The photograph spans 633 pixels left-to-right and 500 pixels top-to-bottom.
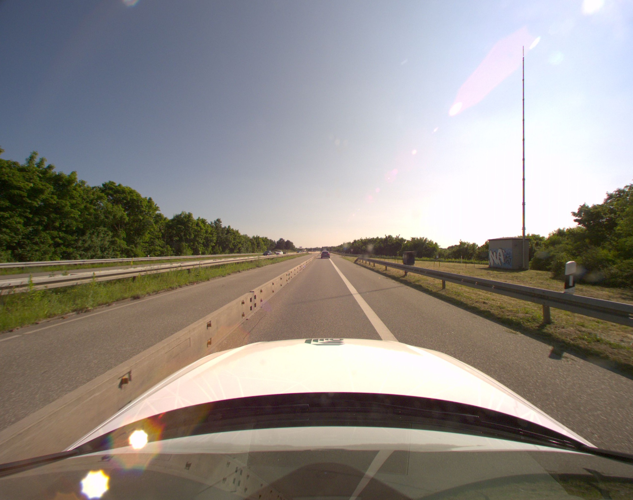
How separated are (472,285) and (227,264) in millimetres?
17252

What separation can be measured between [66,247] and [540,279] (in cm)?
3858

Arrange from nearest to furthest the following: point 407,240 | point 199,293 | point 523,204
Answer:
point 199,293
point 523,204
point 407,240

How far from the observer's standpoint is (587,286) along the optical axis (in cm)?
1097

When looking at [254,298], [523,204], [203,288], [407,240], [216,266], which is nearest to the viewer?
[254,298]

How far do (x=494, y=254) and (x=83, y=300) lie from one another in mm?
29586

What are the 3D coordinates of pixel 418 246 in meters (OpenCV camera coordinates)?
(22.33, -0.52, 54.17)

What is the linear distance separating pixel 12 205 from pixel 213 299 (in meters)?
23.3

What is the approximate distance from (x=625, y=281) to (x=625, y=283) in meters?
0.13

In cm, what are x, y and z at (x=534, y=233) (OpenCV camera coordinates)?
(4041, -281, 4487)

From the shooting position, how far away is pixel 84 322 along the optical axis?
5.33m

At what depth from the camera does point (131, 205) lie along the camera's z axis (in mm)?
29845

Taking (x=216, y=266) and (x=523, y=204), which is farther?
(x=523, y=204)

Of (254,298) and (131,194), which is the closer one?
(254,298)

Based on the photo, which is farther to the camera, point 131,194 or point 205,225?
point 205,225

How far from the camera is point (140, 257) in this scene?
3199 centimetres

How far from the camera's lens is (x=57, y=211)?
23514 mm

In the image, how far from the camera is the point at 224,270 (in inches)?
621

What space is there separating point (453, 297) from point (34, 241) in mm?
31549

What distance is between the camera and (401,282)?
1083 cm

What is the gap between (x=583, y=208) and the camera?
707 inches

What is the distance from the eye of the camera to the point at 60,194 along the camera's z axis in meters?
23.0

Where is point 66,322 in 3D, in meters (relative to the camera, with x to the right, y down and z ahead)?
(-5.78, 1.65, 5.37)
